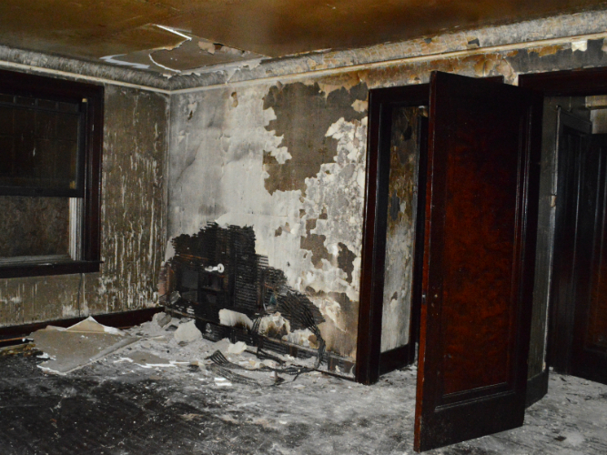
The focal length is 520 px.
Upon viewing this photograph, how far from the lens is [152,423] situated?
3.12 metres

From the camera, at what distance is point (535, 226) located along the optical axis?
128 inches

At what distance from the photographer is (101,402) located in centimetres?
341

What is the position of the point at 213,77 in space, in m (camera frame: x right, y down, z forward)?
(-0.87, -1.44, 5.03)

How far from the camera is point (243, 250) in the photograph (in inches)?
191

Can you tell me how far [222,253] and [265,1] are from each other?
8.77ft

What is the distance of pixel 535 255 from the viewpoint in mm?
3325

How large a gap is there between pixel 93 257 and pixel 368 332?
2783 mm

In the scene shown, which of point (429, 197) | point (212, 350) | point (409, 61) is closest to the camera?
point (429, 197)

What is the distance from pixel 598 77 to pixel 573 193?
160cm

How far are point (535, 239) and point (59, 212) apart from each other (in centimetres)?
435

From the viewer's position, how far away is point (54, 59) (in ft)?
15.2

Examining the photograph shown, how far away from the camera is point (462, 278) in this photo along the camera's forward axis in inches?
118

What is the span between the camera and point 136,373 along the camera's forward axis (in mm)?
3981

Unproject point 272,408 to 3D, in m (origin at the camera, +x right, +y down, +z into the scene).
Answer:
(-0.20, 1.18, 3.43)

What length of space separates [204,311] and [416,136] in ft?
8.64

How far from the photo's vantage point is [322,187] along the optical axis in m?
4.22

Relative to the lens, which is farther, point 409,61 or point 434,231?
point 409,61

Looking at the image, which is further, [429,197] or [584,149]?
[584,149]

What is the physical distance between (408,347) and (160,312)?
2.64m

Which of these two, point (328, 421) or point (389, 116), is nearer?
point (328, 421)

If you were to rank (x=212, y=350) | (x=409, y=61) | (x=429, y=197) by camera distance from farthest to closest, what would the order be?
1. (x=212, y=350)
2. (x=409, y=61)
3. (x=429, y=197)

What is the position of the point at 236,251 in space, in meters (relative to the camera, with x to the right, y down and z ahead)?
(-0.63, 0.23, 4.91)
